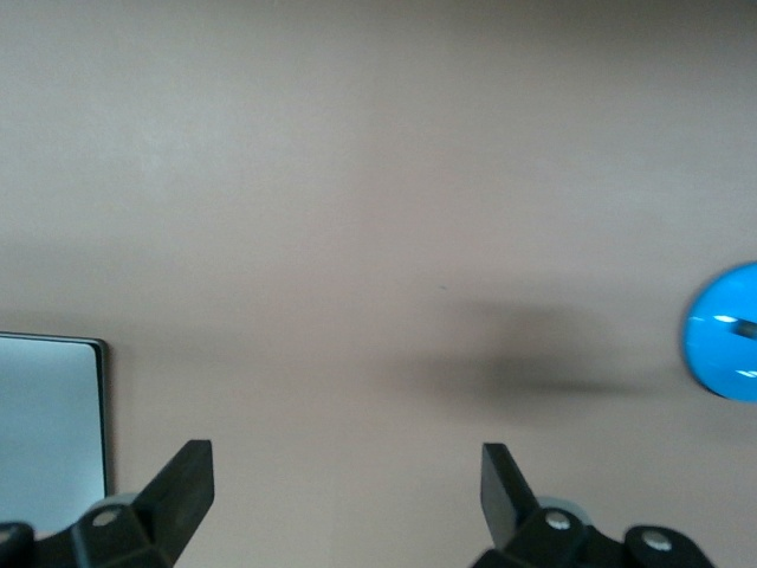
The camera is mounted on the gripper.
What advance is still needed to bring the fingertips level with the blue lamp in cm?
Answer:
About 26.9 centimetres
